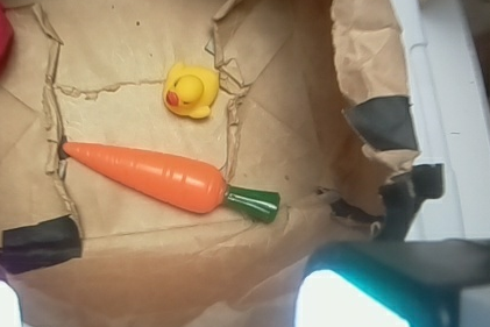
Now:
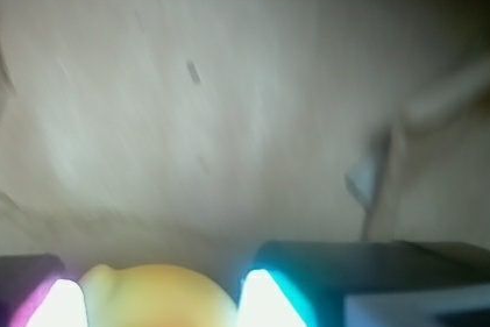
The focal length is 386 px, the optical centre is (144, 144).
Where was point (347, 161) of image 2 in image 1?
[201, 40]
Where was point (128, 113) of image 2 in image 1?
[116, 41]
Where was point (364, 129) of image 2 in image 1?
[204, 28]
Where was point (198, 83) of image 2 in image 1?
[141, 24]
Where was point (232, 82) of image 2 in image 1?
[153, 21]
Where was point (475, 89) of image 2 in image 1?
[229, 2]
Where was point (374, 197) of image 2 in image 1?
[213, 50]
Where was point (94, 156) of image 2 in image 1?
[106, 61]
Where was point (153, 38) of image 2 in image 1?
[119, 10]
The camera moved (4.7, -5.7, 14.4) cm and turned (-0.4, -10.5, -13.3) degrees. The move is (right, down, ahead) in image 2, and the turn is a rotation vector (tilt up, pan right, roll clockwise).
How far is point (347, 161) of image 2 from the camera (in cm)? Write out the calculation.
In image 1: (201, 40)
Lens distortion: small
Without the rotation = (201, 40) rotated by (0.4, 10.5, 13.3) degrees = (300, 57)
Disparity in y = 57 − 161 = -104 px
Pixels from centre = 57 − 144 = -87 px
Depth = (focal length × move down − pixels from centre × move ahead) ÷ disparity = (386 × (-5.7) − (-87) × 14.4) ÷ (-104) = (-2200.2 − (-1252.8)) ÷ (-104) = -947.4 ÷ (-104) = 9.1 cm
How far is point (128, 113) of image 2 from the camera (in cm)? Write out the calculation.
In image 1: (116, 41)
Lens distortion: small
Without the rotation = (116, 41) rotated by (0.4, 10.5, 13.3) degrees = (211, 42)
Disparity in x = 211 − 128 = 83 px
Pixels from centre = 211 − 144 = 67 px
Depth = (focal length × move right − pixels from centre × move ahead) ÷ disparity = (386 × 4.7 − 67 × 14.4) ÷ 83 = (1814.2 − 964.8) ÷ 83 = 849.4 ÷ 83 = 10.2 cm
